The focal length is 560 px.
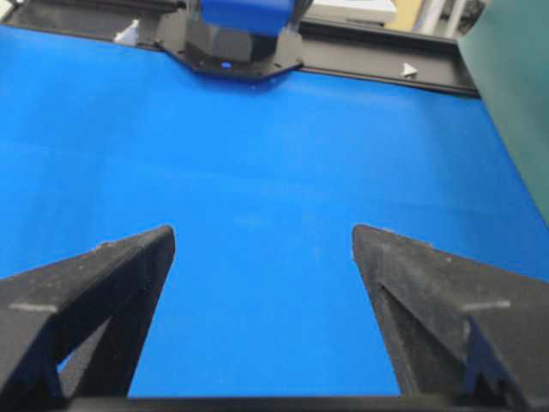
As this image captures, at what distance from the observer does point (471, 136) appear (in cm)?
72.1

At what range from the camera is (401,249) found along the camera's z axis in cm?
12.4

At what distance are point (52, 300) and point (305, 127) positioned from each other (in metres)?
0.595

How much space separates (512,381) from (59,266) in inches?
3.25

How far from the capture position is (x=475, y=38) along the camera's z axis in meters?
0.862

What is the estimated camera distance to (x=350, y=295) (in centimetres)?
49.5

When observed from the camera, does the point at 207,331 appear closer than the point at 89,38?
Yes

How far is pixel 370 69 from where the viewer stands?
79.9cm

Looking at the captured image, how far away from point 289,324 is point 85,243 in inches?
7.34

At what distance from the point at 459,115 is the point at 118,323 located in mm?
707

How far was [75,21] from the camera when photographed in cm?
78.4

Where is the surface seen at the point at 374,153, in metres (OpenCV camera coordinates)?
(0.121, -0.071, 0.654)

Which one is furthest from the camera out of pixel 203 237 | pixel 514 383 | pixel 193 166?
pixel 193 166

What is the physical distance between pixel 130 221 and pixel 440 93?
0.498 meters

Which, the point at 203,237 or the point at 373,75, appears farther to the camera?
the point at 373,75

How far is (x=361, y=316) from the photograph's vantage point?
0.480 metres

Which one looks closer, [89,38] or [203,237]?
[203,237]

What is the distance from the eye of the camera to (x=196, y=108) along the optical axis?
66.1cm

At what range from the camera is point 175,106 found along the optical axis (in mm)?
658

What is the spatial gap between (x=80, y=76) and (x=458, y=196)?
46.1cm

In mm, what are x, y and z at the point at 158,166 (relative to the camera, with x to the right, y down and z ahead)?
(-116, -49, 572)

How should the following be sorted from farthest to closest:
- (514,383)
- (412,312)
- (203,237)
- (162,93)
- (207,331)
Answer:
1. (162,93)
2. (203,237)
3. (207,331)
4. (412,312)
5. (514,383)

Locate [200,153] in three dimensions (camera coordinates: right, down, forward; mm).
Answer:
(-76, -65, 601)
